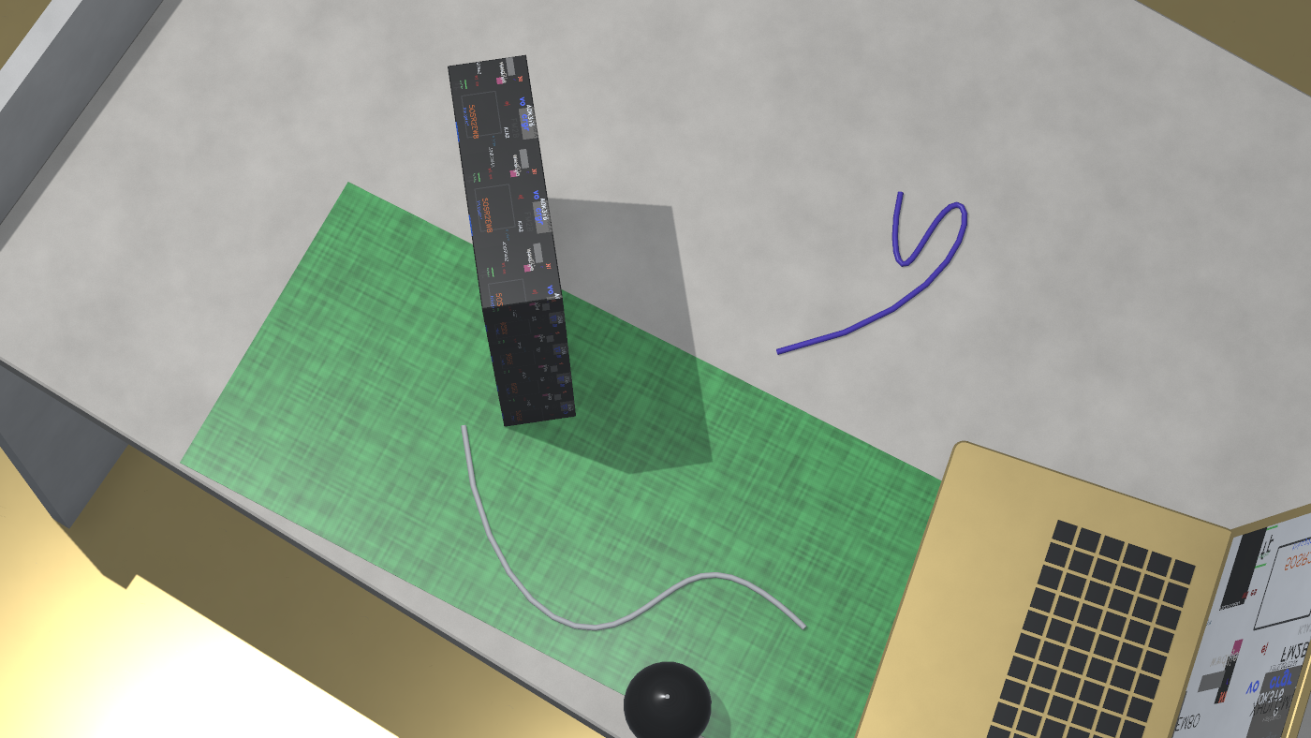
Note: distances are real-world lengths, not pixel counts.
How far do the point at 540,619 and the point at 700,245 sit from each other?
13.03 inches

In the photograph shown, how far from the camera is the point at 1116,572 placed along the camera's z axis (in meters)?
2.468

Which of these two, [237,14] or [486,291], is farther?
[237,14]

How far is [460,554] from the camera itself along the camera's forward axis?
248.9cm

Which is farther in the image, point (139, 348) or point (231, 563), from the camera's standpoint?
point (231, 563)

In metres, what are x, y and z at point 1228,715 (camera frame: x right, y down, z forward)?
(0.418, 0.253, 2.338)

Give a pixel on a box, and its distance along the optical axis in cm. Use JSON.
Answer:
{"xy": [512, 239], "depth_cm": 225.9}

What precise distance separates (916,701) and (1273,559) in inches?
11.41

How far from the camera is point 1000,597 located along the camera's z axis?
2.463 m

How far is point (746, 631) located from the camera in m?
2.468

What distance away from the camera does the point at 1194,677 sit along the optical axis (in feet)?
7.960

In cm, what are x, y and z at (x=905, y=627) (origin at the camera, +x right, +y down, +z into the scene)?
(19.1, 19.9, 245.7)

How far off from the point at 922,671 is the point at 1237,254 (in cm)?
43.0

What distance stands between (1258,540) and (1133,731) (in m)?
0.173

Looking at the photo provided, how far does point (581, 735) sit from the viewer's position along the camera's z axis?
3084 mm

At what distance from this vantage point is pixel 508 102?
2.291m

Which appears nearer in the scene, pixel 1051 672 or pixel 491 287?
pixel 491 287

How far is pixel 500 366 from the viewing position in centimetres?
237.3
